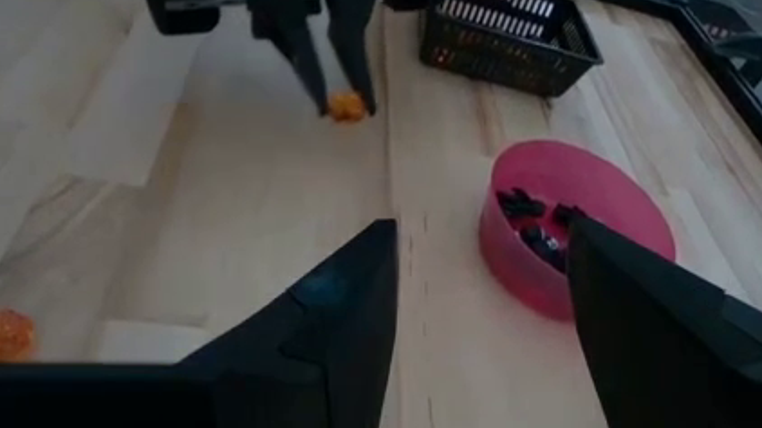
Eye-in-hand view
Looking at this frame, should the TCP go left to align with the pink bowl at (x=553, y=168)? No
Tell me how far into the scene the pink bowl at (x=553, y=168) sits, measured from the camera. About 39.6 cm.
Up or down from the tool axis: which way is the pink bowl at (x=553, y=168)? Down.
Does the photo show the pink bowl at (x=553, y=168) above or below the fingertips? Above.
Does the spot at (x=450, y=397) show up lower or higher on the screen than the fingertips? Lower.
